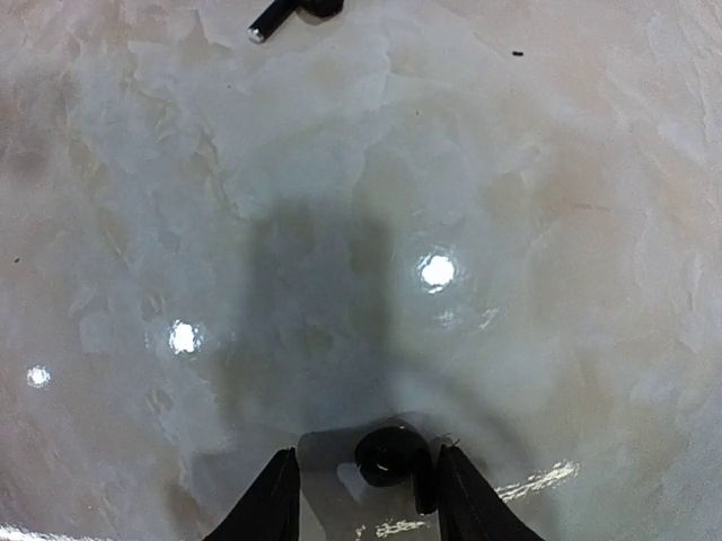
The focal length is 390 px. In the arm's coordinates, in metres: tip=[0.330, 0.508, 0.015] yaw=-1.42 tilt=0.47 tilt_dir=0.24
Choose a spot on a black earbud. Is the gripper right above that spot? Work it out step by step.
Black earbud: pixel (392, 455)
Going straight down, the gripper lands at: (367, 467)
Offset right in the picture: about 0.007 m
Offset up in the picture: about 0.005 m
Picture right, in the arm's axes = (cos(yaw), sin(yaw)) = (cos(-1.42), sin(-1.42)) = (0.150, -0.989)
Picture up, in the arm's axes = (-sin(yaw), cos(yaw)) = (0.989, 0.150)
Move = offset right * picture right + offset up * picture up = 0.007 * (0.150, -0.989) + 0.005 * (0.989, 0.150) = (0.006, -0.006) m
Target = tip + move = (0.330, 0.508) + (0.006, -0.006) = (0.336, 0.502) m
Distance to move = sqrt(0.006^2 + (-0.006)^2) = 0.008 m
Lined up (within 0.02 m)? 0.008 < 0.02, so yes
